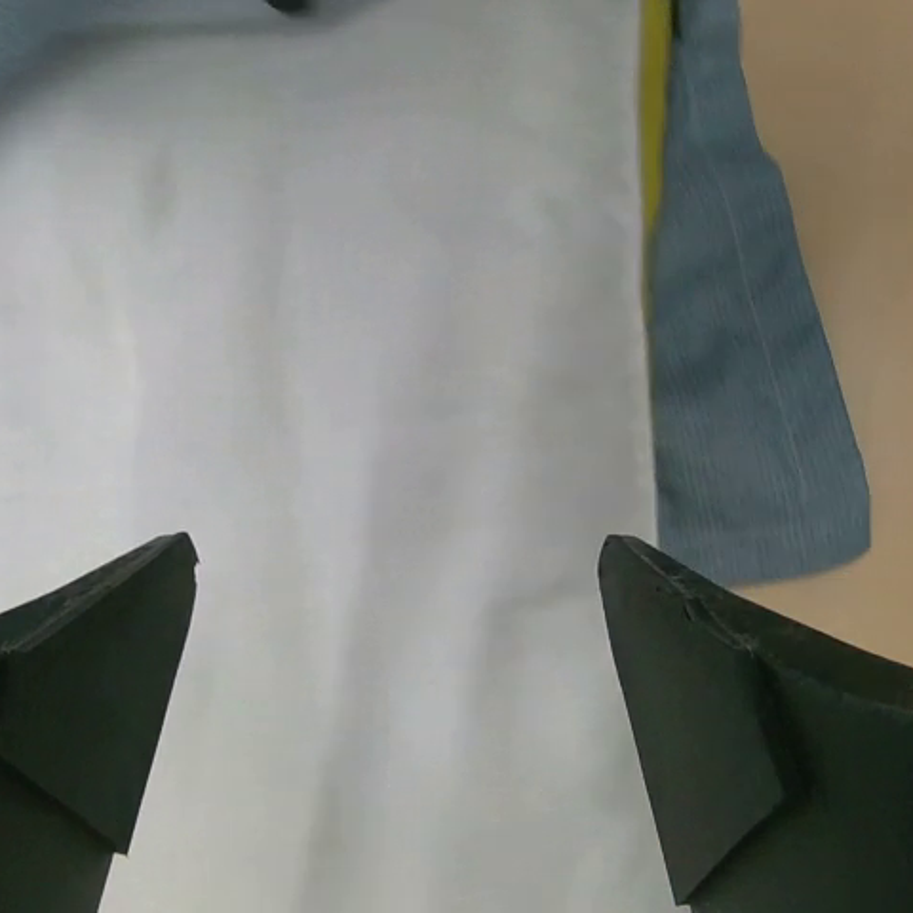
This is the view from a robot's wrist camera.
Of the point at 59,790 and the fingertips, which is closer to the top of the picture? the fingertips
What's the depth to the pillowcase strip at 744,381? 10.5in
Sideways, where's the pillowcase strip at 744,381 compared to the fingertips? 4.7in right
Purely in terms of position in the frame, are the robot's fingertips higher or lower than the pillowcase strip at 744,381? lower
